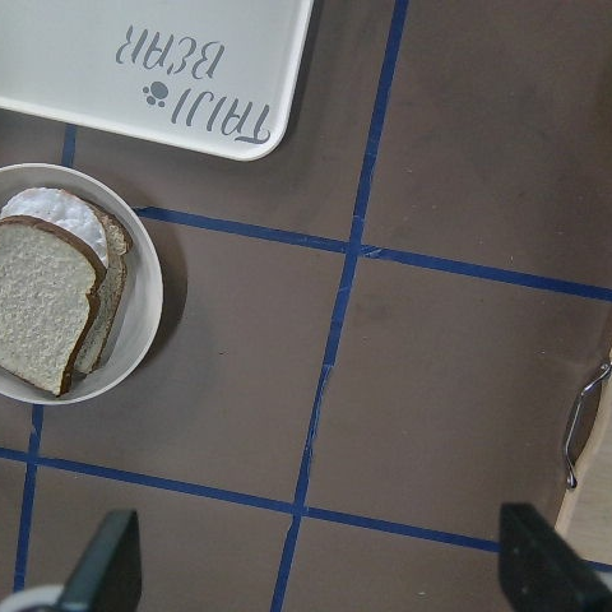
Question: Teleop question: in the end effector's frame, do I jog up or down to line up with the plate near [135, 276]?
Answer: up

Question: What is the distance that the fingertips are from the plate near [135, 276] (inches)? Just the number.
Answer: 14.6

